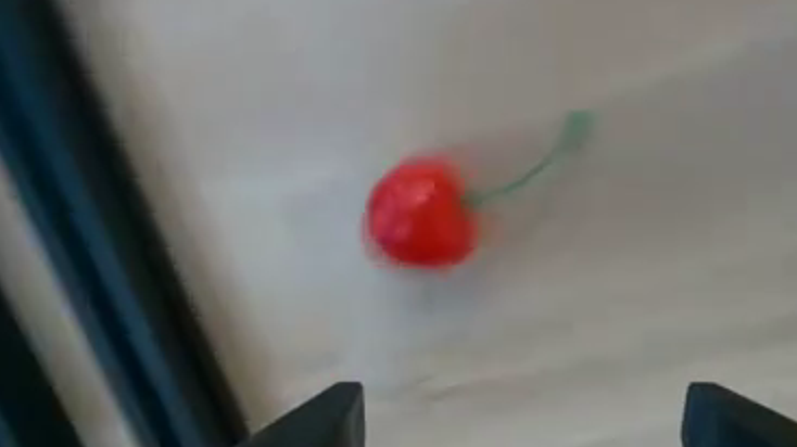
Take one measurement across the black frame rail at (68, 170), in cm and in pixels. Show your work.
Physical span ≈ 2.7 cm
Opposite edges: (18, 195), (117, 146)
Apparent span = √((117 − 18)² + (195 − 146)²) = 110 px
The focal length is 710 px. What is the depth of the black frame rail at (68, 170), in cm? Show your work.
Depth = focal length × physical span / apparent span = 710 × 2.7 / 110 = 17.4 cm
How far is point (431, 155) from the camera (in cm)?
17.1
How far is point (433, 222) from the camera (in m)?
0.164
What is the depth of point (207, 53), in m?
0.172
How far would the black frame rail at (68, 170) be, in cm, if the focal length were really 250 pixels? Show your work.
Depth = focal length × physical span / apparent span = 250 × 2.7 / 110 = 6.1 cm
